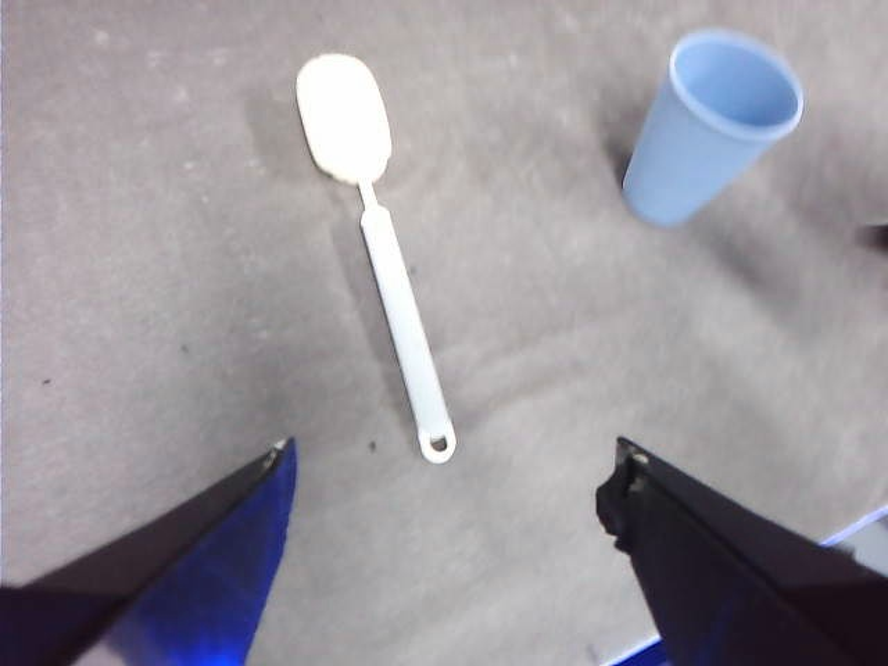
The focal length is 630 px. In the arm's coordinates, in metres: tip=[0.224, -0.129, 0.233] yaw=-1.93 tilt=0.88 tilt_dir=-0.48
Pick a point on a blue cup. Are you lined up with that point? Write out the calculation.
Blue cup: pixel (729, 97)
Going straight down, the gripper lands at: (399, 597)
Gap right in the picture ~ 0.204 m
Gap up in the picture ~ 0.300 m
Picture right, in the arm's axes = (cos(yaw), sin(yaw)) = (cos(-1.93), sin(-1.93)) = (-0.352, -0.936)
Picture up, in the arm's axes = (-sin(yaw), cos(yaw)) = (0.936, -0.352)
Move = gap right * picture right + gap up * picture up = 0.204 * (-0.352, -0.936) + 0.300 * (0.936, -0.352) = (0.209, -0.297) m
New position = tip + move = (0.224, -0.129) + (0.209, -0.297) = (0.433, -0.426) m
Length of the move = sqrt(0.209**2 + (-0.297)**2) = 0.363 m
Lined up (within 0.02 m)? 0.363 >= 0.02, so no
